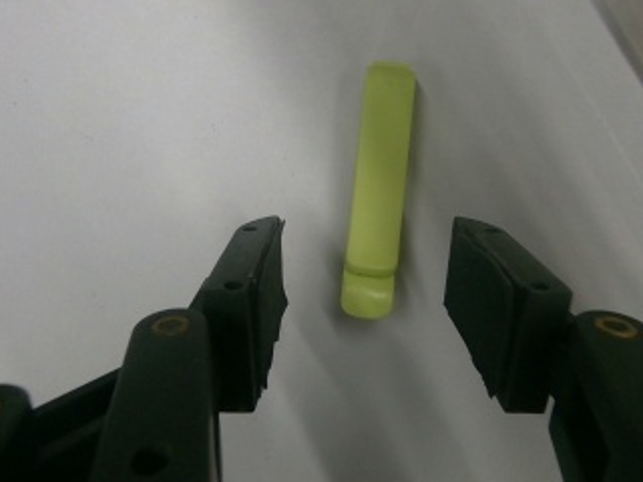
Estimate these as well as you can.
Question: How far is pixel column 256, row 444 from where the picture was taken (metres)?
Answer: Estimated at 0.119 m.

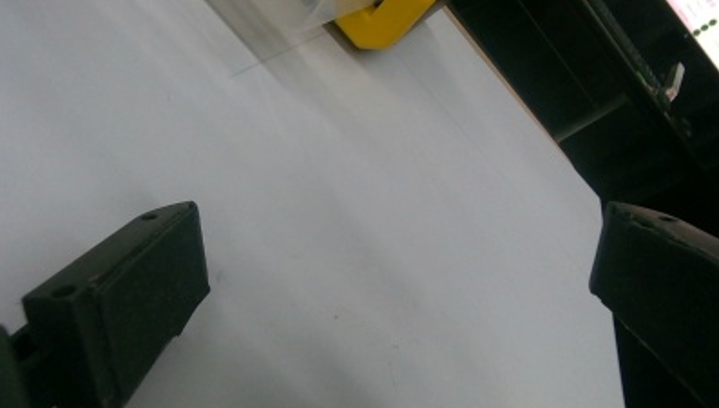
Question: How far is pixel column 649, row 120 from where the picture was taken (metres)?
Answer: Estimated at 1.027 m.

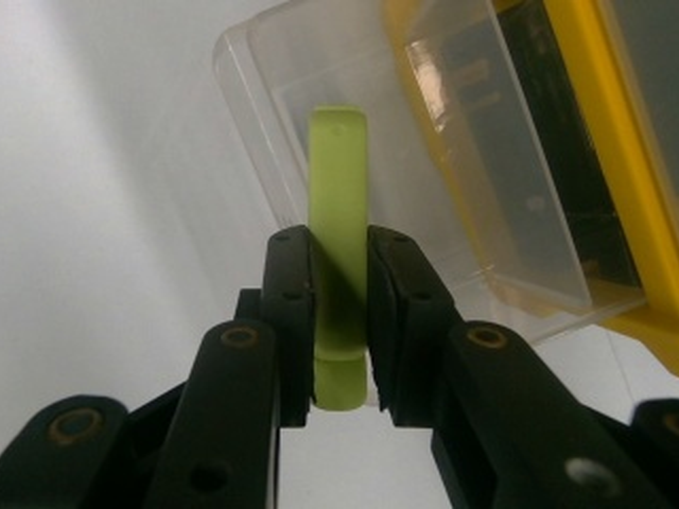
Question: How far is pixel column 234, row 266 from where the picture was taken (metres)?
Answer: Estimated at 0.232 m.

